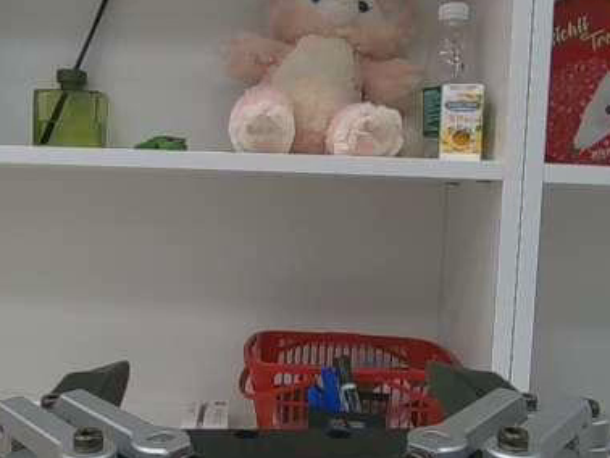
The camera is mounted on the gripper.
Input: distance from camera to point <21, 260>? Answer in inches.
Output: Approximately 34.5 inches.
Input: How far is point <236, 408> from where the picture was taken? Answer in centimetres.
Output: Its depth is about 87.4 centimetres.
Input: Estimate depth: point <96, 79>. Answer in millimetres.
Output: 866 millimetres from the camera.
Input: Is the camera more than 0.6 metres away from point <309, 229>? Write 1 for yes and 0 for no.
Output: 1
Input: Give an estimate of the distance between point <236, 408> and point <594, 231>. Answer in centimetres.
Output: Estimated: 54.1 centimetres.
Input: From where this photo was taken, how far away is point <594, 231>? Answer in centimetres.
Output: 88.8 centimetres from the camera.
